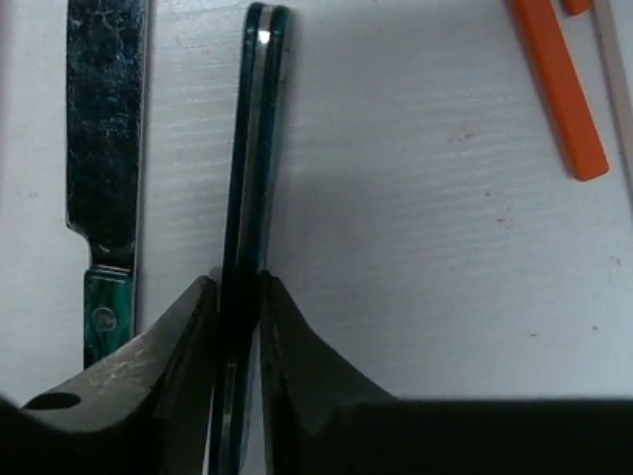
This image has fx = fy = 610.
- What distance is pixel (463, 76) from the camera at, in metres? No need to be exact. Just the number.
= 0.13
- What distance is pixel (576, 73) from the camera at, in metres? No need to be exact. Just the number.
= 0.13
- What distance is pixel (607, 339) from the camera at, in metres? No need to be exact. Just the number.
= 0.15
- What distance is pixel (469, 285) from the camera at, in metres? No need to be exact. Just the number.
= 0.15
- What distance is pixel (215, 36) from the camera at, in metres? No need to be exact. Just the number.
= 0.13
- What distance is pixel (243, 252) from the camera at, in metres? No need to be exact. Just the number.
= 0.14
